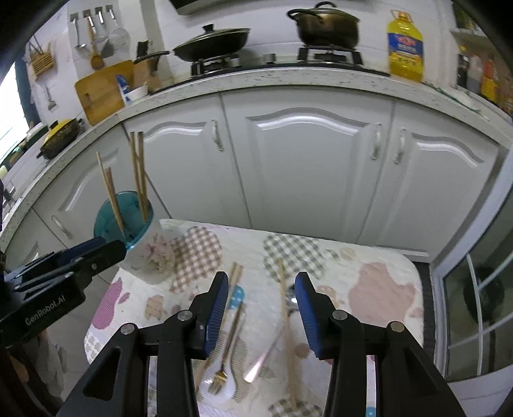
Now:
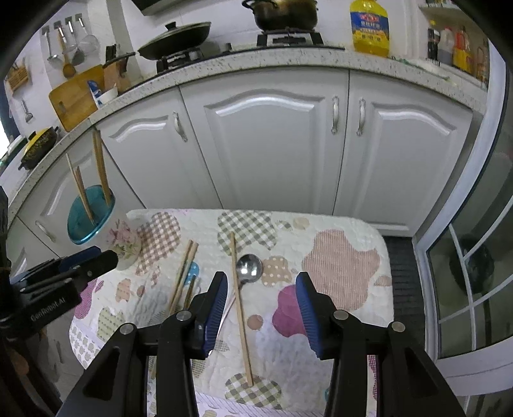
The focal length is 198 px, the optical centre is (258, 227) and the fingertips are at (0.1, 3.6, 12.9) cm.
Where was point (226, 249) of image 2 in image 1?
[273, 275]
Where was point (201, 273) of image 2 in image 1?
[247, 299]
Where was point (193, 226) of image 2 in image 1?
[236, 247]
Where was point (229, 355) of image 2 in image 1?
[275, 382]
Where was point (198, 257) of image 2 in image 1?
[243, 281]
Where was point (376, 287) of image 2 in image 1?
[411, 319]
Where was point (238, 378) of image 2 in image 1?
[282, 404]
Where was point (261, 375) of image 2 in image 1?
[305, 400]
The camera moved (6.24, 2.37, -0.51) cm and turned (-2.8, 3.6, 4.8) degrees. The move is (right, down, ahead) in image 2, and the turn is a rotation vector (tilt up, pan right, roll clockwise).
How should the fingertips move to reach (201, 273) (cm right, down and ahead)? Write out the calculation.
In image 1: (247, 299)
Lens distortion: too large to triangulate
Depth by eye ≈ 29.6 cm
Right of the camera ≈ -9.0 cm
Down from the camera ≈ 7.2 cm
Offset = (right, down, depth) - fingertips = (-9.0, 7.2, 29.6) - (0.1, 3.6, 12.9) = (-9.1, 3.6, 16.7) cm
Between the fingers? no
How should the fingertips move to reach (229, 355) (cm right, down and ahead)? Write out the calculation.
In image 1: (275, 382)
Lens distortion: too large to triangulate
Depth by eye ≈ 21.4 cm
Right of the camera ≈ -3.7 cm
Down from the camera ≈ 16.4 cm
Offset = (right, down, depth) - fingertips = (-3.7, 16.4, 21.4) - (0.1, 3.6, 12.9) = (-3.8, 12.8, 8.5) cm
Between the fingers? no
